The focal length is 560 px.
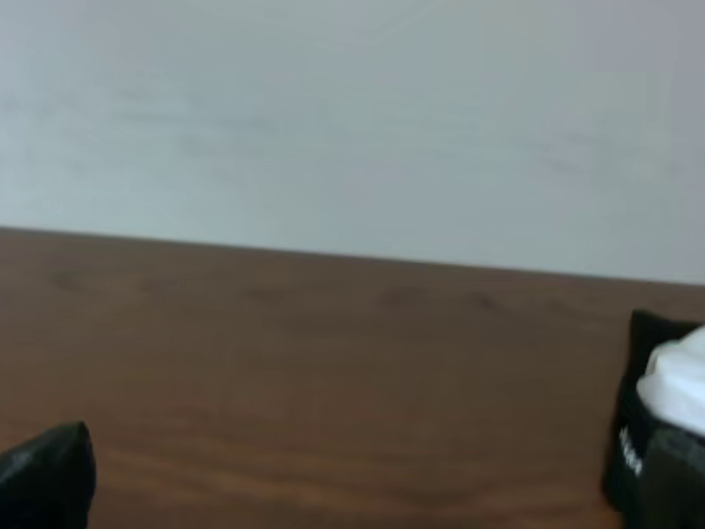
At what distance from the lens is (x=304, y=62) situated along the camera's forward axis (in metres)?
0.56

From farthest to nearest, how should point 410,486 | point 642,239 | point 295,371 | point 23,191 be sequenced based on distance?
point 23,191 > point 642,239 > point 295,371 > point 410,486

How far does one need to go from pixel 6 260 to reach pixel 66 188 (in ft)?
0.34

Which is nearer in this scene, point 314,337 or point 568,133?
point 314,337

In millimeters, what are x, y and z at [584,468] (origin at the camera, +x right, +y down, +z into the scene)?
(153, 134, 360)

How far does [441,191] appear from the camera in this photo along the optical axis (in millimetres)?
598

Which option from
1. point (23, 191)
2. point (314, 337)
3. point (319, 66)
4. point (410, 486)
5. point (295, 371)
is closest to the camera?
point (410, 486)

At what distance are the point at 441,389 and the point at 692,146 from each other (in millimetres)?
372

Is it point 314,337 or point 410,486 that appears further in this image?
point 314,337

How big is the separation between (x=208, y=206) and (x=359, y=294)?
20.6 centimetres

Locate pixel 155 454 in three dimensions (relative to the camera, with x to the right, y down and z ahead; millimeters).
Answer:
(-126, 121, 357)

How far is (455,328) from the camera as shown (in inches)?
19.95

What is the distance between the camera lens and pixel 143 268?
1.923ft

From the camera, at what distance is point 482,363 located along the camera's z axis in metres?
0.46

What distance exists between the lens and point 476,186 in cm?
59.2

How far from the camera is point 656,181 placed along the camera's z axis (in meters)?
0.57

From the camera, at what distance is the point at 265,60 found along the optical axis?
558 millimetres

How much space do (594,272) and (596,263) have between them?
0.035ft

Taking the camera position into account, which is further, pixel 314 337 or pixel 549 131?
pixel 549 131

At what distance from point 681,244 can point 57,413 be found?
616mm

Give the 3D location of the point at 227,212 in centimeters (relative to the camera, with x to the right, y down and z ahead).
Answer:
(-14.0, -5.9, 63.1)

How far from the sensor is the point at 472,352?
0.47 metres
